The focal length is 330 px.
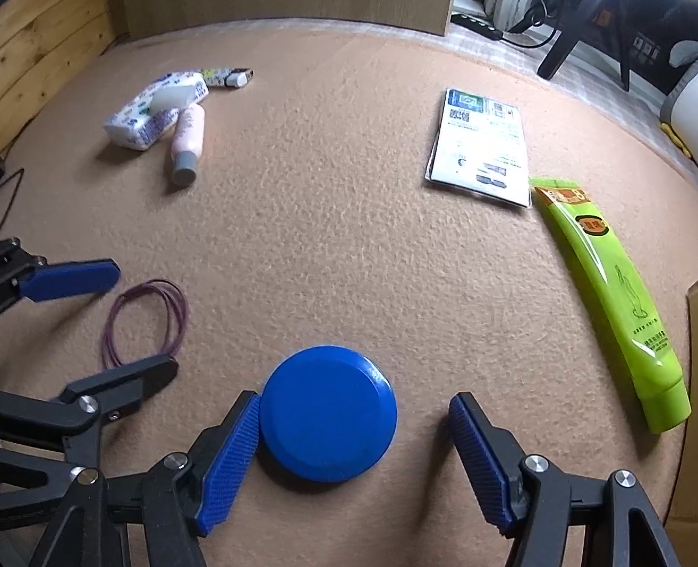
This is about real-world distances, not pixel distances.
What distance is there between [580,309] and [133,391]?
20.3 cm

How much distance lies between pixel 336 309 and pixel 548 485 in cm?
10.4

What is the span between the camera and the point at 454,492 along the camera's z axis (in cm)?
10.3

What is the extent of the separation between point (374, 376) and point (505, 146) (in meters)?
0.160

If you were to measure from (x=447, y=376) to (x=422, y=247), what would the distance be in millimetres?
60

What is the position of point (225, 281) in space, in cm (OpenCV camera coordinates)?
(-5.8, -0.2, 14.6)

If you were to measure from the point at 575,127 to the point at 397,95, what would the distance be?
5.91 inches

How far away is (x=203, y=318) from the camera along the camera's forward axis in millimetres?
138

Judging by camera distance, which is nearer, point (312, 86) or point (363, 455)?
point (363, 455)

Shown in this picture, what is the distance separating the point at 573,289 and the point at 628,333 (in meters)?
0.037

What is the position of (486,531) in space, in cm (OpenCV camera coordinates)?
(5.5, 9.8, 9.4)

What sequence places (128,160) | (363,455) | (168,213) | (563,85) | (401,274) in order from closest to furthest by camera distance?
(363,455)
(401,274)
(168,213)
(128,160)
(563,85)

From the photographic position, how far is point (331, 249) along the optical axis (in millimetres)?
151

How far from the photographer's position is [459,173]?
0.165 meters

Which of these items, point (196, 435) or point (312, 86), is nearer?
point (196, 435)

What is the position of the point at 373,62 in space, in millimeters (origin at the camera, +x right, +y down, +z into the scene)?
(19, -189, 233)

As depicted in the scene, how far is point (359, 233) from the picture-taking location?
154mm

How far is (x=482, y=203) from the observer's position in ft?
0.529

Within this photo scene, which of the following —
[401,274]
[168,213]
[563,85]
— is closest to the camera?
[401,274]

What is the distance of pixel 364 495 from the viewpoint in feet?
0.344

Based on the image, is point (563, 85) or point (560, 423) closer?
point (560, 423)

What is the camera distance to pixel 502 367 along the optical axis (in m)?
0.124

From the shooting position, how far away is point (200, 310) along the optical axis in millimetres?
140
